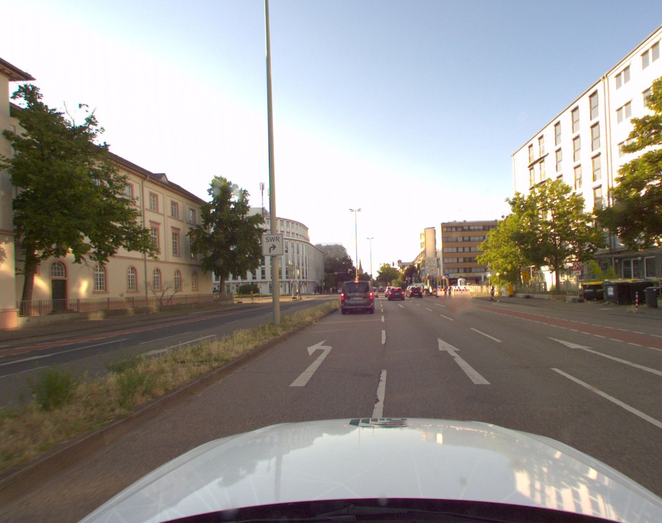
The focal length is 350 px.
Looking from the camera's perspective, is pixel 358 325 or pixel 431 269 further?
pixel 431 269

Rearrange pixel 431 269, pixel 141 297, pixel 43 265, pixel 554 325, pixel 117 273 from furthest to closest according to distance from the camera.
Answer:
pixel 431 269 → pixel 141 297 → pixel 117 273 → pixel 43 265 → pixel 554 325

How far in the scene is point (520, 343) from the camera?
838cm

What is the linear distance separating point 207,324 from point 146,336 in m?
4.52

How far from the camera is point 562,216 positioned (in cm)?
2609

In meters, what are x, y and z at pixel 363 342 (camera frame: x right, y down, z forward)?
(0.95, 2.26, 9.68)

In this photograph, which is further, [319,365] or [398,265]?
[398,265]

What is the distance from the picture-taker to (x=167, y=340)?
12246mm

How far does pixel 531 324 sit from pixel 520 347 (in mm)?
5339

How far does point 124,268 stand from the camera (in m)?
33.2

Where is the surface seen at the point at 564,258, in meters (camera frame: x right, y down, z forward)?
(21.86, -0.32, 30.42)

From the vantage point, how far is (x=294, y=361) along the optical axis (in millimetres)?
7456

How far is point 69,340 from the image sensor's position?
14589mm

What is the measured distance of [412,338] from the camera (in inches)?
394

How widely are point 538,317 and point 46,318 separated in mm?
25389

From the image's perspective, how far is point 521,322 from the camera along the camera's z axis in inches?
521

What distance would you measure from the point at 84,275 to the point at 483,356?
30794 mm

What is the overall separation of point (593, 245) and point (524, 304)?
11.2m

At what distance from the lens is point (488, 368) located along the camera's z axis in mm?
6027

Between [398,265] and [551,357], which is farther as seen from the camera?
[398,265]

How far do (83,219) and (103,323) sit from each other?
238 inches

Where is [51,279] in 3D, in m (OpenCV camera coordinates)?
(-18.62, 1.34, 26.40)

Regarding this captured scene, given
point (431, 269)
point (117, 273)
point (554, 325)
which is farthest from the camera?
point (431, 269)
